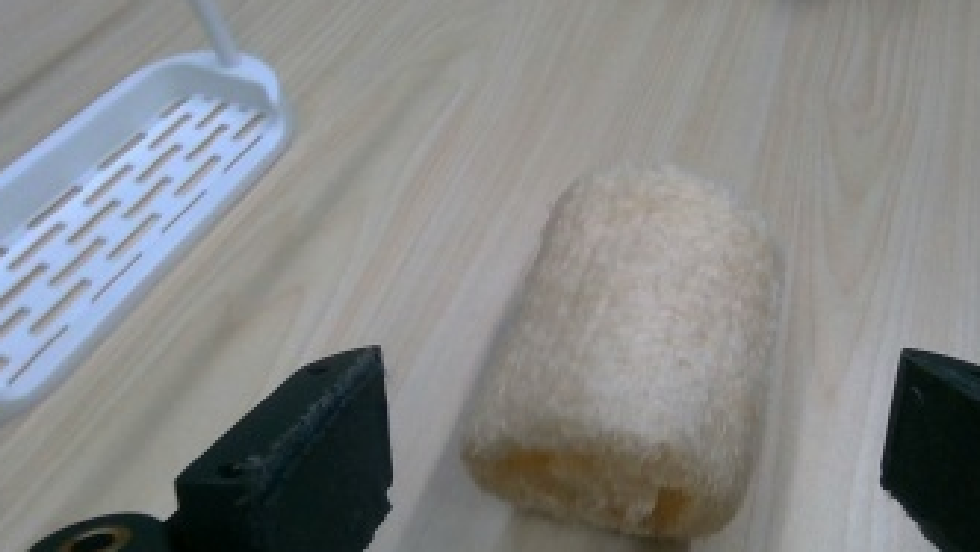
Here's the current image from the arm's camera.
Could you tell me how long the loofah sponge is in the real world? 0.084 metres
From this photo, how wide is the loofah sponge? 0.058 metres
